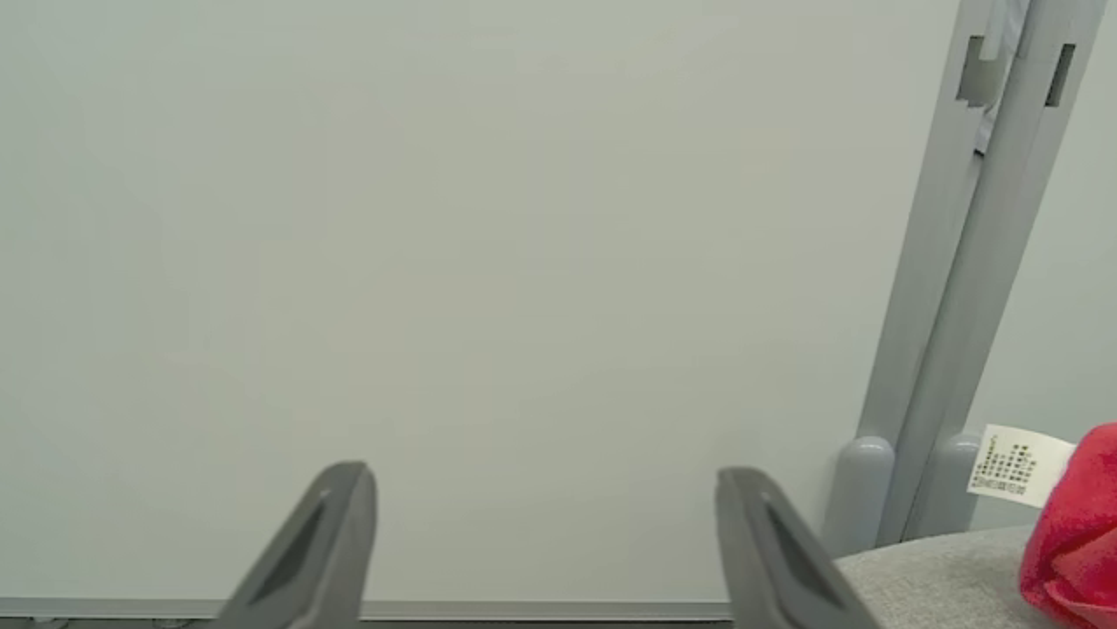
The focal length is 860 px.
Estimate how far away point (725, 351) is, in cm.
58.2
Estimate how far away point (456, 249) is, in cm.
54.6
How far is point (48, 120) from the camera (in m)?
0.50
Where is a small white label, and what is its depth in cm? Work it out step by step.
Position in the image: (1019, 461)
Opposite edges: (975, 456), (1060, 477)
Size in the image = sqrt((1060 - 975)^2 + (477 - 456)^2) = 88 px
True size: about 3.0 cm
Distance from the camera = focal length * true size / size in the image = 860 * 3.0 / 88 = 29.3 cm
